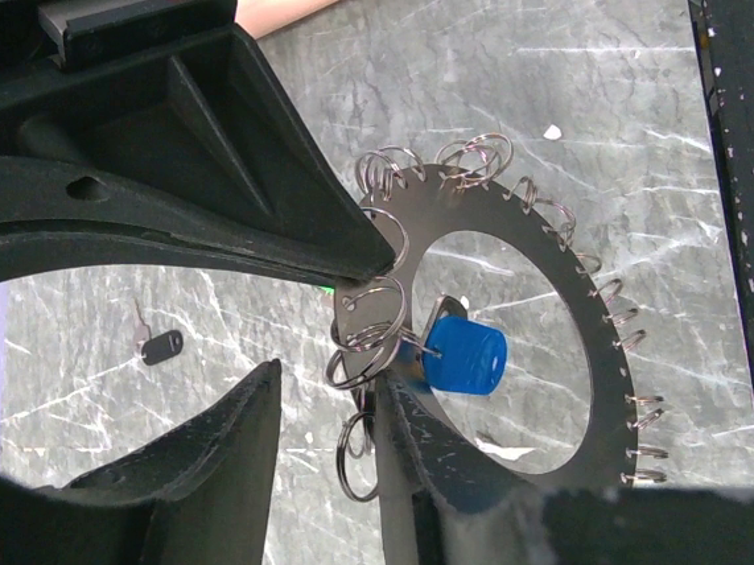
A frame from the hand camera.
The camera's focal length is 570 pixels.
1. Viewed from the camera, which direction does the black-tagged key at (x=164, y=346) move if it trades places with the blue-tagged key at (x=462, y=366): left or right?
right
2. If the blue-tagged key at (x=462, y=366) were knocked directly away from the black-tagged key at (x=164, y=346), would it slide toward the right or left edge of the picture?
right
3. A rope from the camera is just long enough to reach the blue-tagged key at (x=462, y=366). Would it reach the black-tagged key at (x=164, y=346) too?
no
